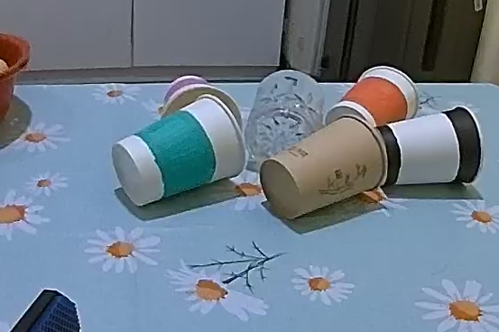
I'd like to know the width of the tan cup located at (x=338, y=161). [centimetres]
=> 5.5
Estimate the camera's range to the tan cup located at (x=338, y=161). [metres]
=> 0.438
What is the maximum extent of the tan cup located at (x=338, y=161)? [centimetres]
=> 10.4
